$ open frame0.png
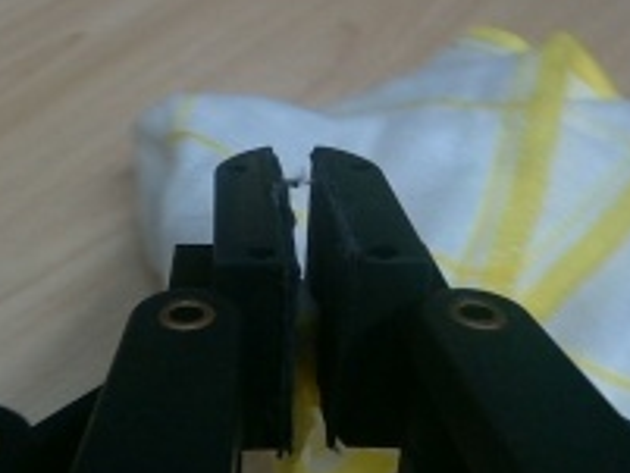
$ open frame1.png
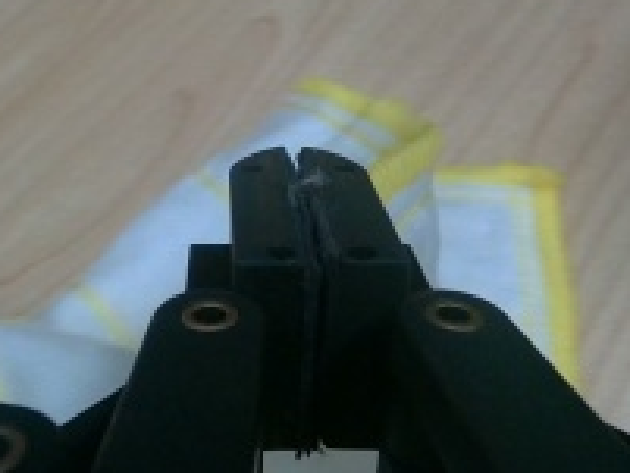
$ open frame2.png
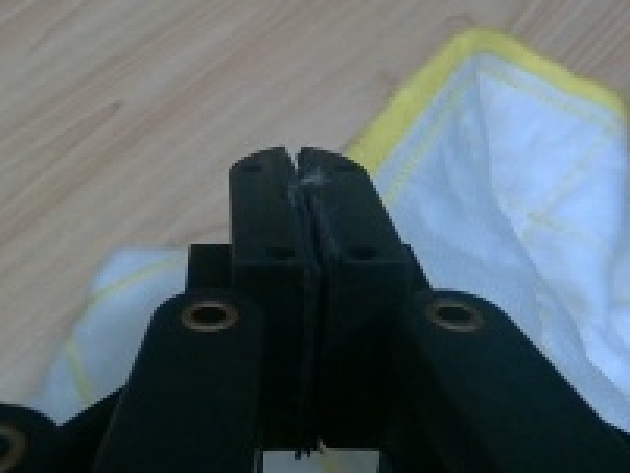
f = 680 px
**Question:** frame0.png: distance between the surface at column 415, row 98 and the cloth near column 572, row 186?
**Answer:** 1.8 in.

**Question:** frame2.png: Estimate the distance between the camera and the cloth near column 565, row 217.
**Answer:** 8.0 in.

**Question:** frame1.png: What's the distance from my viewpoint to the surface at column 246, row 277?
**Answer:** 3.2 in.

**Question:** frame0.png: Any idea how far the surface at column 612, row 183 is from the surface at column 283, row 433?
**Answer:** 4.8 in.

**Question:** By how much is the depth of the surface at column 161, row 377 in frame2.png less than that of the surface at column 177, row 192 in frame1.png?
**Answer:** 4.8 in.

